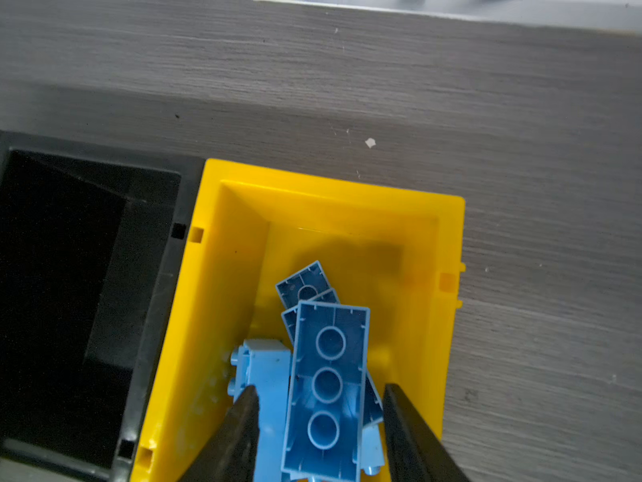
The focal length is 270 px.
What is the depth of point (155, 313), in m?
0.120
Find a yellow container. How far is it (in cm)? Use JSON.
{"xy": [231, 307], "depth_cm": 15.4}
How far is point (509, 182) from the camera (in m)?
0.196
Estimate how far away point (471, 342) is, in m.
0.180
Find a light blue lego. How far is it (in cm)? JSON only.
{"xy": [322, 440], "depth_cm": 10.8}
